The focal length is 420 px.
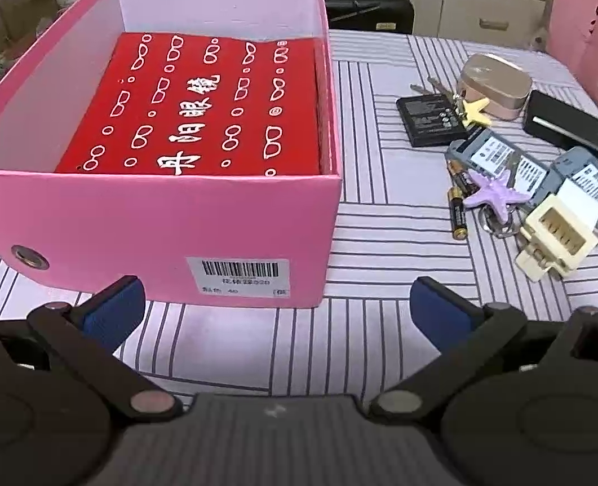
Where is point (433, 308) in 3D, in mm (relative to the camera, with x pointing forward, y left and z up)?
(133, -44, -22)

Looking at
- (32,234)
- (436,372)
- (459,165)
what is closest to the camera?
(436,372)

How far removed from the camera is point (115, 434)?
0.055 metres

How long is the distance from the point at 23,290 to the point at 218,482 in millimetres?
266

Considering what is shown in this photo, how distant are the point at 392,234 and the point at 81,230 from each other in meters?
0.195

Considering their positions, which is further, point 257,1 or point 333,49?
point 333,49

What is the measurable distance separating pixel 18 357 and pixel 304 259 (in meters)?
0.138

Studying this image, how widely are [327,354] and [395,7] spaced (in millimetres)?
870

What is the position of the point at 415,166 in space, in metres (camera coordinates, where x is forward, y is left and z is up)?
(0.323, -0.094, 0.060)

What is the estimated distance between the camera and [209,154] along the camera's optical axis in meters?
0.288

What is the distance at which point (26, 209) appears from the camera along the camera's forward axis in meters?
0.177

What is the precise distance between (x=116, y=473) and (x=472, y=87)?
408 mm

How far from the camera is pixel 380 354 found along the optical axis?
0.760ft

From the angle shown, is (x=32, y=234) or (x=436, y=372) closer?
(x=436, y=372)

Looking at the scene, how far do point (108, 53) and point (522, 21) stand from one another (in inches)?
47.65

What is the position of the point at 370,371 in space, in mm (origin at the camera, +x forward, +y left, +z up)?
(226, -40, -72)

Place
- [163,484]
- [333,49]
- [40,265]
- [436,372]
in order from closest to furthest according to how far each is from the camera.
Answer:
[163,484] → [436,372] → [40,265] → [333,49]

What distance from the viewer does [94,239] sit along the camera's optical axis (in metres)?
0.194

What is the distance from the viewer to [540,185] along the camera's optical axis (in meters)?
0.301

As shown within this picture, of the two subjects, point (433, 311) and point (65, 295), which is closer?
point (433, 311)

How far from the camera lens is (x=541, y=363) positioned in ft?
0.227

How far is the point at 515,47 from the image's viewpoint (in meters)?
1.076

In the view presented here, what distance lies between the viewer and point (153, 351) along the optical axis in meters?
0.229
